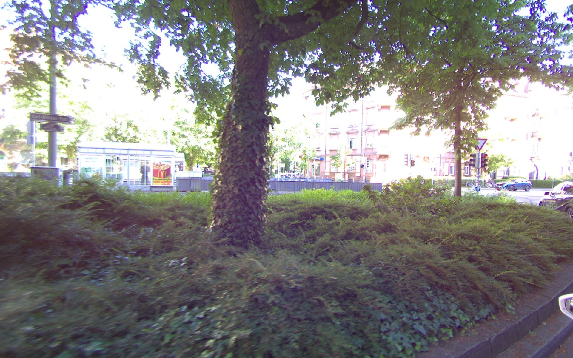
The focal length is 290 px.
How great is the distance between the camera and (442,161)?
48646 millimetres

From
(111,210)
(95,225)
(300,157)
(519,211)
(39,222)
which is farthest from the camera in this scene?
(300,157)

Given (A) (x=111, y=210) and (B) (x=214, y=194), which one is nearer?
(B) (x=214, y=194)

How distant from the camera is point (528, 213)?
6.11 meters

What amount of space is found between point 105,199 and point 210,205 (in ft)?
9.30

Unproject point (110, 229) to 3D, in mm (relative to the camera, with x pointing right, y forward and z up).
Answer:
(-3141, 5188, -819)

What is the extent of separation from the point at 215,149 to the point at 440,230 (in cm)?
323

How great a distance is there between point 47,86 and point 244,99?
29.9 ft

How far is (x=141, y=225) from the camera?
4.95m

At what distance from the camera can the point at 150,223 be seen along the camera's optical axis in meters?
5.01

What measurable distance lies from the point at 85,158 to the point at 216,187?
1752 centimetres

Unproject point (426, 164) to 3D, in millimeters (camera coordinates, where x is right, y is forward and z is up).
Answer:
(22456, 47991, 2650)

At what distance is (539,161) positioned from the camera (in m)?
54.7

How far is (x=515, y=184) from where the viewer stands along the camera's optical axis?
1512 inches

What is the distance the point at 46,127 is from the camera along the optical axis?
9.34m

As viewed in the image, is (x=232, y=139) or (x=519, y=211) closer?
(x=232, y=139)

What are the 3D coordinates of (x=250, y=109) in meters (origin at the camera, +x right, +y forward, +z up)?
(-0.51, 3.93, 0.92)

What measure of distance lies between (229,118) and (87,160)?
17.5 meters

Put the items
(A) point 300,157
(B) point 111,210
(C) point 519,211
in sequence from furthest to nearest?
(A) point 300,157
(C) point 519,211
(B) point 111,210

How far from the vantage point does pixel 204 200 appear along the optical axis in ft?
12.8

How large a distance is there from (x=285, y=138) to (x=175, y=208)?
31.9 meters

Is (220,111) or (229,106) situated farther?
(220,111)

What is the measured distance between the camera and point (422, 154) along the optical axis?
47570mm
